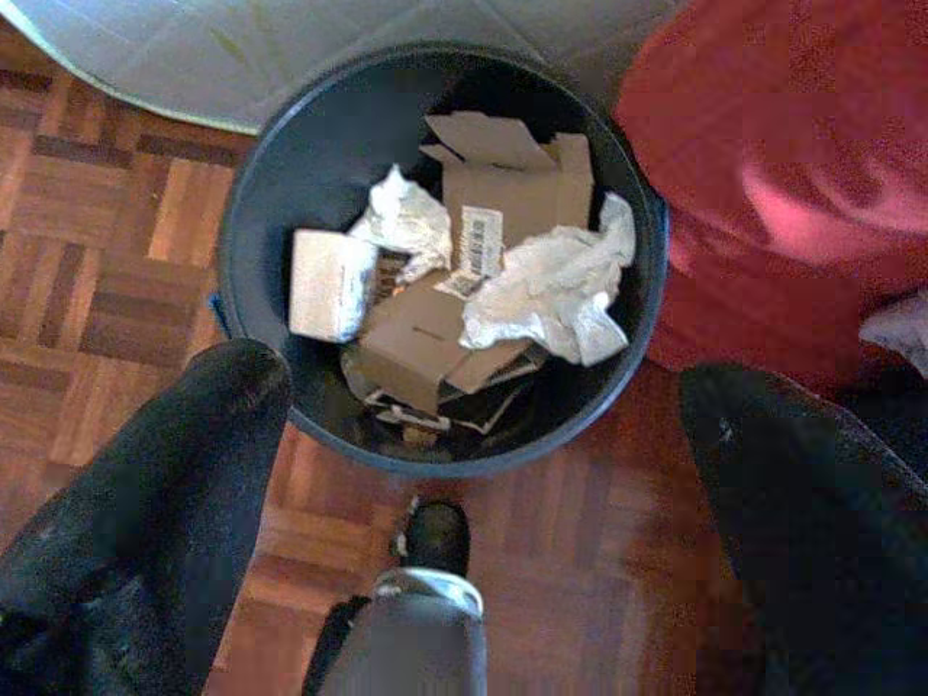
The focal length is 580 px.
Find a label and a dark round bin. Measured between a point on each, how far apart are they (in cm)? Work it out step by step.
Label: pixel (482, 224), depth: about 49.9 cm
Dark round bin: pixel (353, 123), depth: about 42.8 cm
Difference across the image: about 11.4 cm
Depth difference = 49.9 - 42.8 = 7.1 cm
Total distance = sqrt(difference across the image^2 + depth difference^2) = sqrt(11.4^2 + 7.1^2) = 13.4 cm
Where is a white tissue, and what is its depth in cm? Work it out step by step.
Position in the image: (403, 221)
Edge pixels: (370, 196), (447, 267)
Size in the image = sqrt((447 - 370)^2 + (267 - 196)^2) = 105 px
Real size: about 9.2 cm
Depth = focal length * real size / size in the image = 580 * 9.2 / 105 = 50.8 cm
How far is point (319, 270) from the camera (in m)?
0.443
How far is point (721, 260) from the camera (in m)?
0.411
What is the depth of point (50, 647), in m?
0.051
